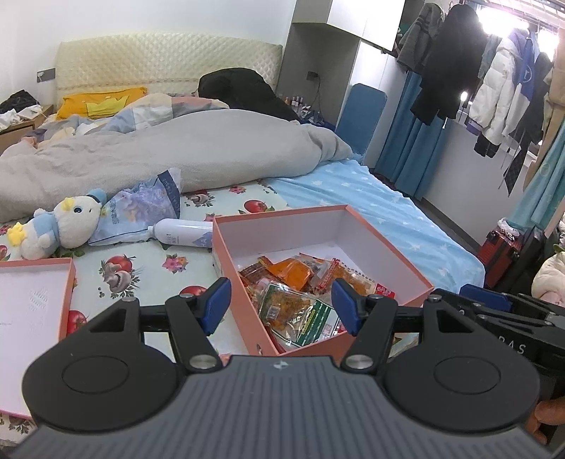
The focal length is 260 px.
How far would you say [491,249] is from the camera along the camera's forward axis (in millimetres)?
1372

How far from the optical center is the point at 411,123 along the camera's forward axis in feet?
7.35

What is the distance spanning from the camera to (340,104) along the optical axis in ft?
6.59

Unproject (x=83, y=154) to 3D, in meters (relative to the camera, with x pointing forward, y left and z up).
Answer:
(0.659, 0.643, 0.218)

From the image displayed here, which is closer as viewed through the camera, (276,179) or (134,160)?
(134,160)

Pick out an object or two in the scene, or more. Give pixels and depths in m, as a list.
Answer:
- floral bag (141, 208): 0.565 m
- green-edged snack bag (297, 311): 0.443 m
- white bottle (184, 231): 0.552 m
- grey duvet (177, 148): 0.794 m
- plush duck (64, 226): 0.421 m
- pink box (283, 219): 0.580 m

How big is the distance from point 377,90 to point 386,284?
5.525 ft

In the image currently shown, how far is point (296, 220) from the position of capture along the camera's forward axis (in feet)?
1.97

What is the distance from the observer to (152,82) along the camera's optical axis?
156.7cm

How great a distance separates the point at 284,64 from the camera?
1984 mm

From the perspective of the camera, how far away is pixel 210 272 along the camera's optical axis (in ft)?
1.76

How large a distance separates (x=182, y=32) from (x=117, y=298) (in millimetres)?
1933

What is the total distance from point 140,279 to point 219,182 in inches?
16.18

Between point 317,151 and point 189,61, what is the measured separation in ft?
4.42

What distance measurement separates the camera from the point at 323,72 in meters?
2.07

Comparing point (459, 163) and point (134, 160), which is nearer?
point (134, 160)

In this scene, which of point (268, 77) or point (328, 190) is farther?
point (268, 77)

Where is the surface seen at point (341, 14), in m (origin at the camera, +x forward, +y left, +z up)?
(1.445, -0.425, 1.499)
